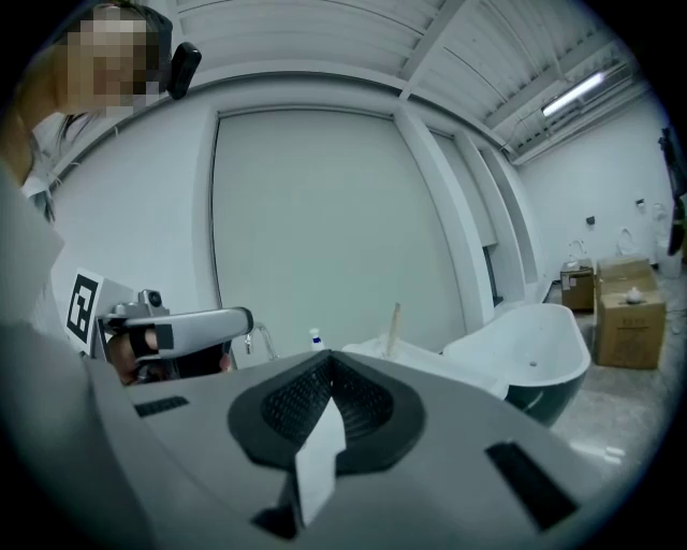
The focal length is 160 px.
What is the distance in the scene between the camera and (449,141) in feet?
4.614

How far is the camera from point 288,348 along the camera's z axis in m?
0.695

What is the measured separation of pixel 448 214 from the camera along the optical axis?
1.021m

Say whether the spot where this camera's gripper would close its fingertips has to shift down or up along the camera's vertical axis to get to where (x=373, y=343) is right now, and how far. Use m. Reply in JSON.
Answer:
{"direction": "down", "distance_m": 0.247}

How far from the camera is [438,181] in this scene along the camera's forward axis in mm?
1019

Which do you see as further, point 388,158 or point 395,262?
point 388,158

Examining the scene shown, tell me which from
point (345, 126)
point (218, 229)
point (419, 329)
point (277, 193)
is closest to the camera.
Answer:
point (218, 229)

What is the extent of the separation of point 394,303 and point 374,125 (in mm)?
1471

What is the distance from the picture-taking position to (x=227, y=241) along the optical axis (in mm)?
693

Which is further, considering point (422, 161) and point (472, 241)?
point (422, 161)

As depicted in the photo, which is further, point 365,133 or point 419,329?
point 365,133

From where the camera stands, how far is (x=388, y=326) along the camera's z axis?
851mm

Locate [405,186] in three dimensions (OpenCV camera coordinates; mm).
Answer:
(460, -628, 1051)

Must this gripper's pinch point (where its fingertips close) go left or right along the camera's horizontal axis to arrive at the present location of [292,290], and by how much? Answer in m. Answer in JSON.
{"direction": "left", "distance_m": 0.226}

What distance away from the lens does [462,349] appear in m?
0.717

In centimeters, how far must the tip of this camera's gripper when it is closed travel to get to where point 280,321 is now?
68.3

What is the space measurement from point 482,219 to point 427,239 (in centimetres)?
94.3

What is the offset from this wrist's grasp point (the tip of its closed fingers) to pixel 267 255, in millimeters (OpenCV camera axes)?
(-348, -139, 631)

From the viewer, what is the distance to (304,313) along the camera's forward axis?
2.439 ft

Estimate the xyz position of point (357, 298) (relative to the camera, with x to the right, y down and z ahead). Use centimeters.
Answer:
(8.4, 13.0, 82.7)

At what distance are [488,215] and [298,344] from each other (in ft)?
7.014

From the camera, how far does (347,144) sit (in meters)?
0.980

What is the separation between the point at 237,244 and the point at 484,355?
1400 mm

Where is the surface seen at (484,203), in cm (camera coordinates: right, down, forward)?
(157.1, -76.4, 136.1)

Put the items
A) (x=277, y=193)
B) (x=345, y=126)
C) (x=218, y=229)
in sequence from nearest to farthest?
(x=218, y=229) → (x=277, y=193) → (x=345, y=126)

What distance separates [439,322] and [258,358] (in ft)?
3.534

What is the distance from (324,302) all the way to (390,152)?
123.4 centimetres
